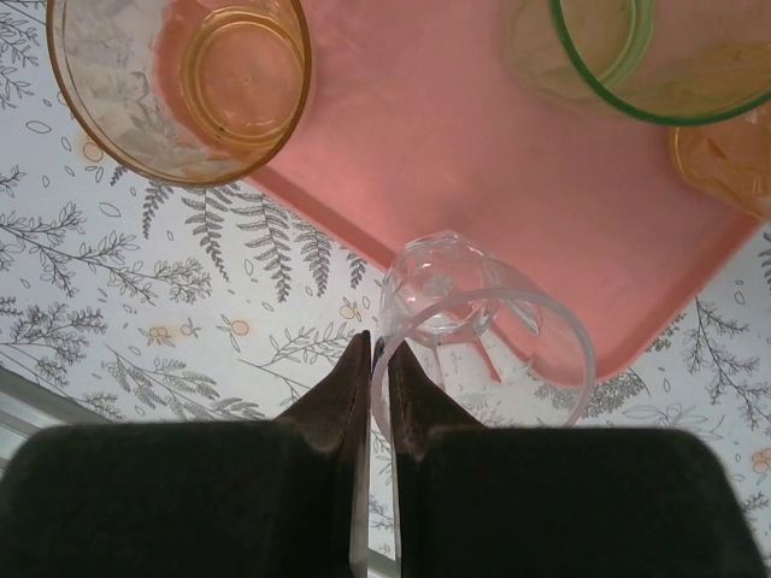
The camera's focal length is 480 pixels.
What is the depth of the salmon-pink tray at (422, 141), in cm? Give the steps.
Real size: about 21.6 cm
Edge pixels: (313, 48), (687, 299)
Size in the image = sqrt((687 - 313)^2 + (299 - 48)^2) = 450 px
Distance = focal length * real size / size in the image = 480 * 21.6 / 450 = 23.0 cm
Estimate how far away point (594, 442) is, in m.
0.034
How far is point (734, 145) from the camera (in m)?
0.216
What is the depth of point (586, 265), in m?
0.236
